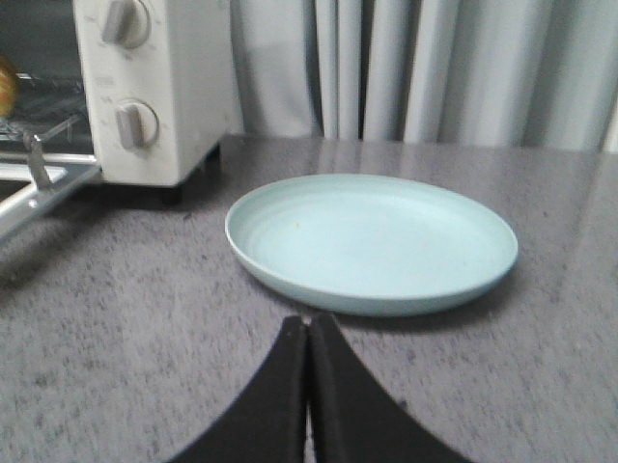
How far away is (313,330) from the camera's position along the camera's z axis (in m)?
0.102

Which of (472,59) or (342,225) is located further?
(472,59)

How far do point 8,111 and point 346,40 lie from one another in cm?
38.7

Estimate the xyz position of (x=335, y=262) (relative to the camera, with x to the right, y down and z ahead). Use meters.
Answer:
(0.016, 0.029, 0.325)

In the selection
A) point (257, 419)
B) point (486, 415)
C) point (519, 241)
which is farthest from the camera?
point (519, 241)

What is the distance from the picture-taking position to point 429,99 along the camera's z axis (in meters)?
0.625

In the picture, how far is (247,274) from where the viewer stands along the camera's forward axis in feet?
1.030

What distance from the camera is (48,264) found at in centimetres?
31.7

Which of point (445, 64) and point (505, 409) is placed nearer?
point (505, 409)

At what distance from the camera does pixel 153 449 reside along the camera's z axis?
188mm

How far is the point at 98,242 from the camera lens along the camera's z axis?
1.145 feet

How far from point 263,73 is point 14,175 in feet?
1.191

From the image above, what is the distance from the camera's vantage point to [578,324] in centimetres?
27.3

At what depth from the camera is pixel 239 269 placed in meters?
0.319

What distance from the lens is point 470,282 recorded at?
0.306 meters

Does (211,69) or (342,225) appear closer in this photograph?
(342,225)

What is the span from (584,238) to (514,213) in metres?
0.062

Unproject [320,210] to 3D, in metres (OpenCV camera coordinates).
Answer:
(0.006, -0.009, 0.404)

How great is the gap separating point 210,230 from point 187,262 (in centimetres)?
5.4

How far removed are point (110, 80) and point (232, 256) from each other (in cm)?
16.0

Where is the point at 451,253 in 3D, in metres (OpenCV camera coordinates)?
(0.100, 0.023, 0.343)

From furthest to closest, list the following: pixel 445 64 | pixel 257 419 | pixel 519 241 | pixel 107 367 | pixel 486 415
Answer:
pixel 445 64 > pixel 519 241 > pixel 107 367 > pixel 486 415 > pixel 257 419

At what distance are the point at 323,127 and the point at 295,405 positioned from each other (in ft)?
2.006
